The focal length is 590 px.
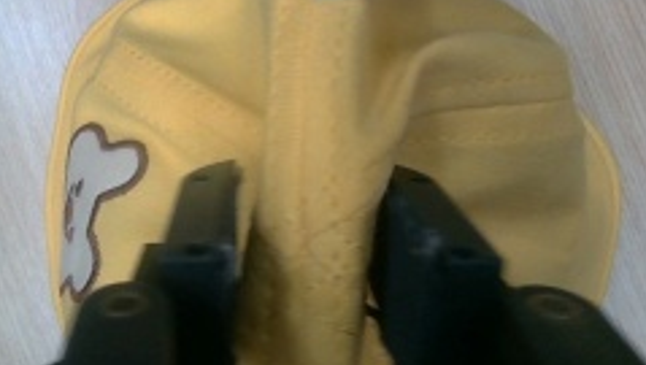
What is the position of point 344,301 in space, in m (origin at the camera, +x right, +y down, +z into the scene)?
(0.003, 0.018, 0.089)

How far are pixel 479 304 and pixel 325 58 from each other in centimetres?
4.1

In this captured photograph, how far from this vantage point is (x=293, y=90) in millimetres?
90

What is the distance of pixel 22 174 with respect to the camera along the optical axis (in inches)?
8.37

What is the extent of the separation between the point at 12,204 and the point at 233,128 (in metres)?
0.142

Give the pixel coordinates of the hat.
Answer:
(487,120)

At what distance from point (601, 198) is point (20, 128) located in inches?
8.49

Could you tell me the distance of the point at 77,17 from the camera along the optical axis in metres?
0.213

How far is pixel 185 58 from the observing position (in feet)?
0.396

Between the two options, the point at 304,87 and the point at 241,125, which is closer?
the point at 304,87

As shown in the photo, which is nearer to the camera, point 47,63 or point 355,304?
point 355,304

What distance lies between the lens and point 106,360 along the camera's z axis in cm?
5.9

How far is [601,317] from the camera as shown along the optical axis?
7.3 cm

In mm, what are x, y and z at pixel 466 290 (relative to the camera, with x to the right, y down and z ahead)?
(18, 14, 77)

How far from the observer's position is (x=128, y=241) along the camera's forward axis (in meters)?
0.119

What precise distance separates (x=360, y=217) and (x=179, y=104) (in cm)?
5.1

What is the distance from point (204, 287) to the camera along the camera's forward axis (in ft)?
0.245
